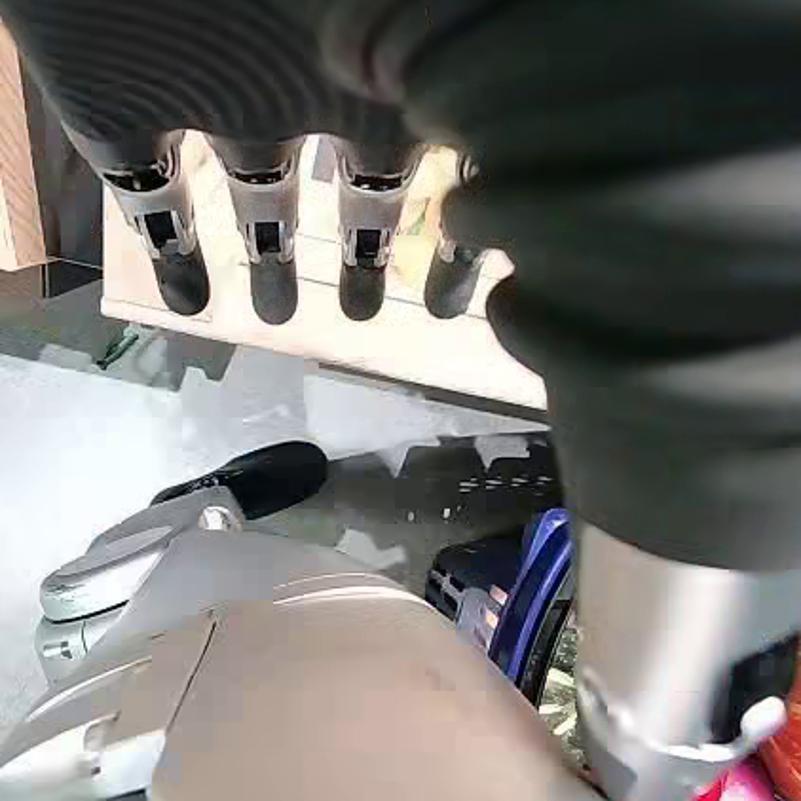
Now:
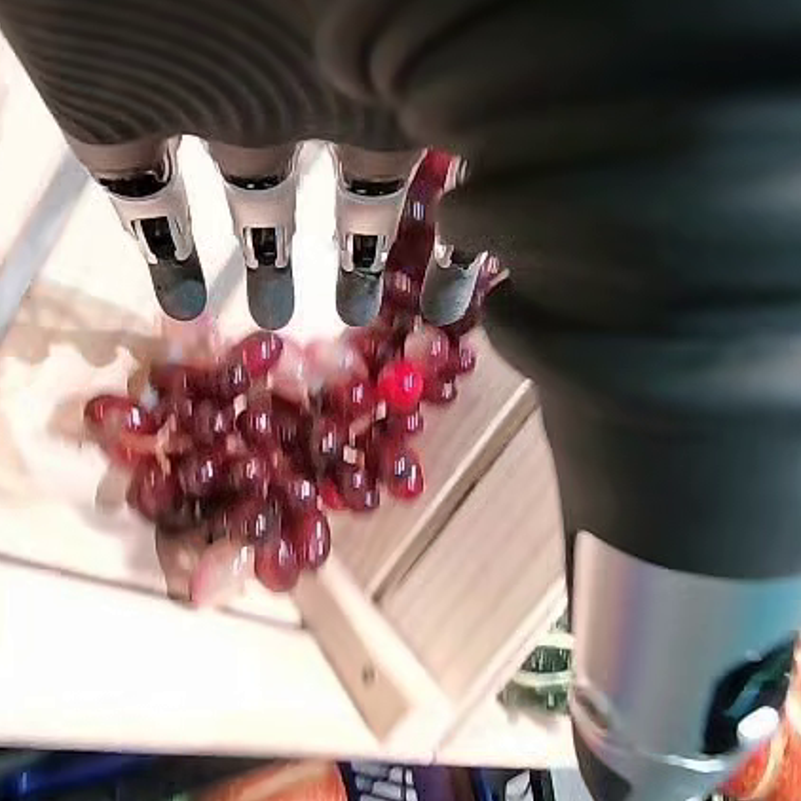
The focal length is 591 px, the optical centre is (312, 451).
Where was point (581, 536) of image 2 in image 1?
on the gripper
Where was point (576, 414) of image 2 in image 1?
on the gripper
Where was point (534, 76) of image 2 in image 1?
on the gripper
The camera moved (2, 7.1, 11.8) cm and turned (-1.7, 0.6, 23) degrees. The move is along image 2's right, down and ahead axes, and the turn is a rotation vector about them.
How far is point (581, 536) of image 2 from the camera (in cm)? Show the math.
Same point in image 1: it moves with the camera, so can't triangulate
Estimated depth ≈ 6.5 cm
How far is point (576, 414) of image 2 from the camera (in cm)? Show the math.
Same point in image 1: it moves with the camera, so can't triangulate
Estimated depth ≈ 5.7 cm
